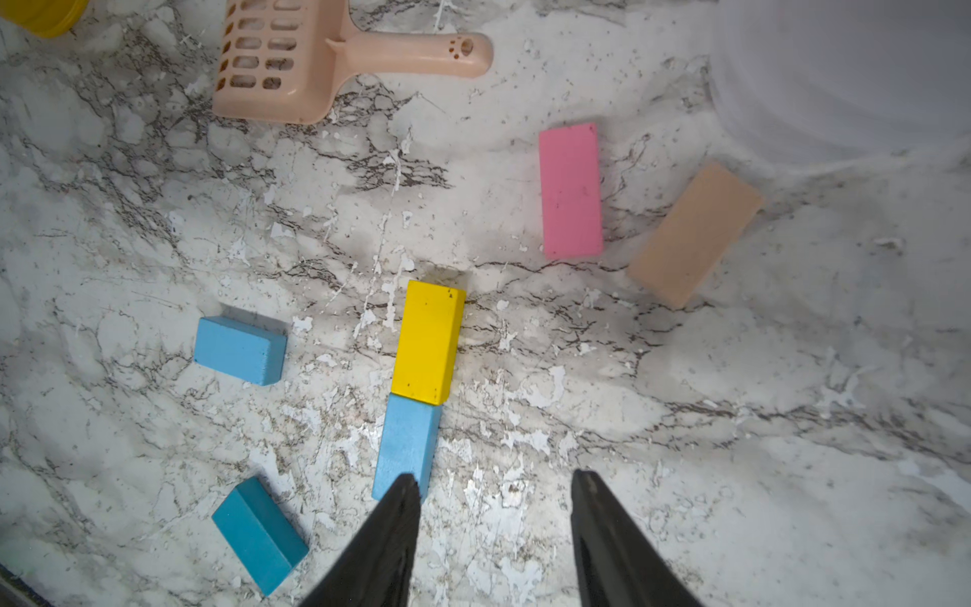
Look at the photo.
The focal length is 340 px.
Input: Scanning the image column by column from right to left, which do you reach first, the tan block at x=713, y=211 or the light blue block at x=237, y=348? Return JSON.
Output: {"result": "the tan block"}
Input: In the camera's view, should the gripper head left or right to get from the yellow block at x=433, y=304 to the tan block at x=713, y=211? Return JSON.
Output: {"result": "right"}
Input: Does hugging the left side of the frame give less or more clearance from the light blue block at x=237, y=348 than hugging the right side? Return JSON.
Output: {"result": "less"}
